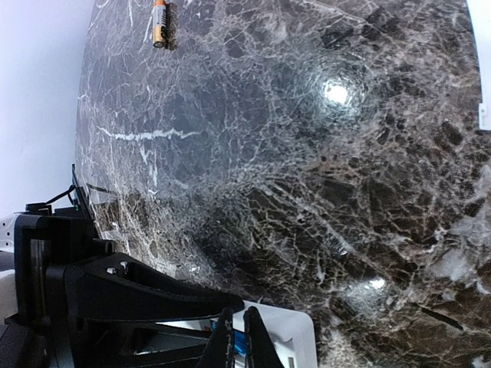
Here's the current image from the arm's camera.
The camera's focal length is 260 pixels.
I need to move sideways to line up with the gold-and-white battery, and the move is 6.1 cm to the left.
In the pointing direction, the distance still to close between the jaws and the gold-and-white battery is 13.6 cm.
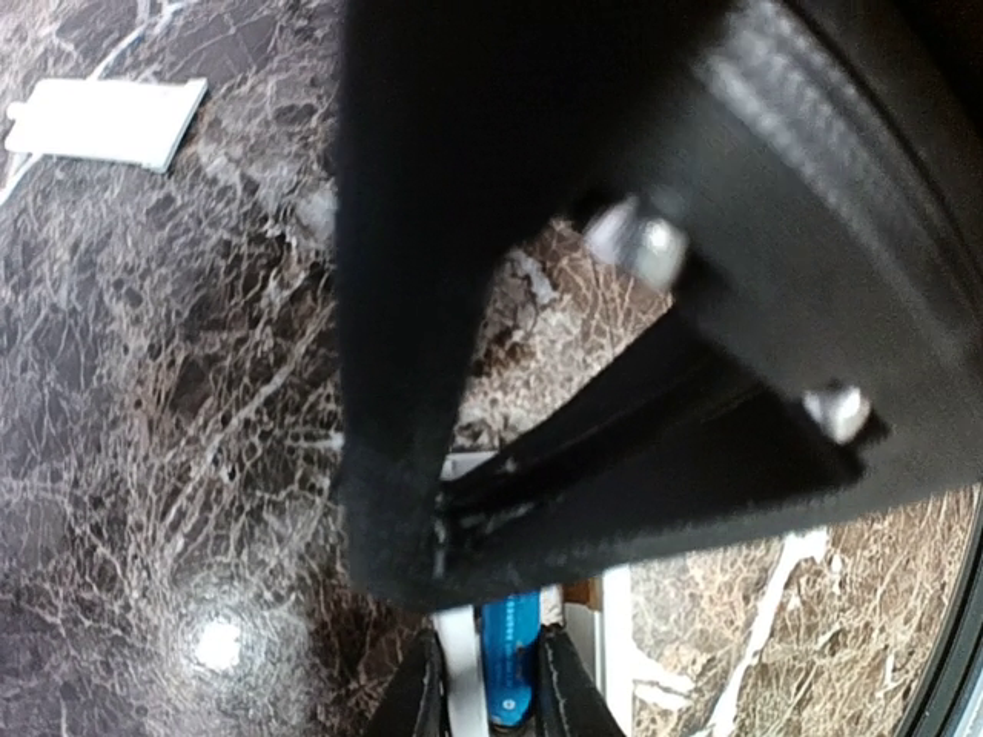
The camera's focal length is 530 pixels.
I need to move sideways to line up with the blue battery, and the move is 0.3 cm to the right.
